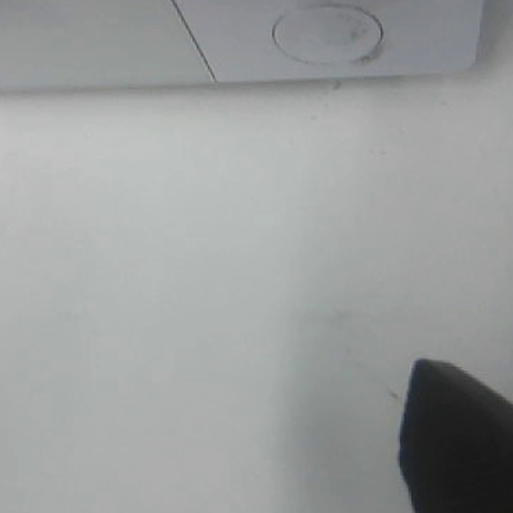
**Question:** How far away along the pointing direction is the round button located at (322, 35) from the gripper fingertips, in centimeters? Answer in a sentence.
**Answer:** The round button located at (322, 35) lies ahead of the gripper tips, along the gripper axis, by 13.6 cm.

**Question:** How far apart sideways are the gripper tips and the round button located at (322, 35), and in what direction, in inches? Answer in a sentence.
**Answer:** Measured sideways from the fingers, the position of the round button located at (322, 35) is 1.9 in to the right.

